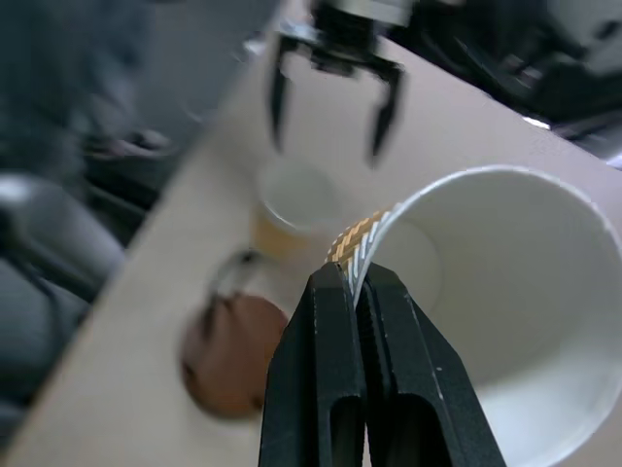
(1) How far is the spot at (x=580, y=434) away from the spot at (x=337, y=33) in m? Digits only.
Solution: 0.261
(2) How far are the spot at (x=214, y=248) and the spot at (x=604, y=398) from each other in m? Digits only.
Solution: 0.319
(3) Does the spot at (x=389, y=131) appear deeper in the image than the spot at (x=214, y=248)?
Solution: no
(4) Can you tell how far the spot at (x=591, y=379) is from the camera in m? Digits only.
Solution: 0.093
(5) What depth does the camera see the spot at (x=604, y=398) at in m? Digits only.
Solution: 0.089
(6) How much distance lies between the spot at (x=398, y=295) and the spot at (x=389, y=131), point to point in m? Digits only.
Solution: 0.247
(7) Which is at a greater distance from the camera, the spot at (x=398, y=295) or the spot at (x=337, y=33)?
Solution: spot at (x=337, y=33)
